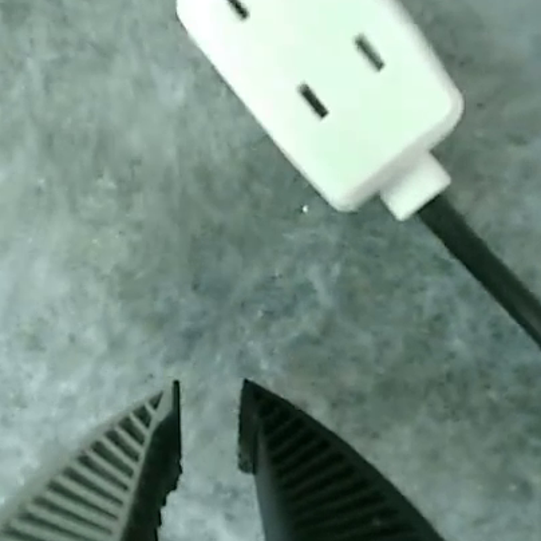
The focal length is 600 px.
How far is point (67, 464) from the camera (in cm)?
9.9
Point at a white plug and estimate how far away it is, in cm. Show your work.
Pixel: (327, 60)
Opposite edges: (264, 128), (407, 13)
Size in the image = √((407 - 264)² + (128 - 13)²) = 184 px
Actual size ≈ 3.0 cm
Depth = focal length · actual size / size in the image = 600 · 3.0 / 184 = 9.8 cm
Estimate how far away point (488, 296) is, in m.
0.12
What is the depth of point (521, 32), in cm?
11.6
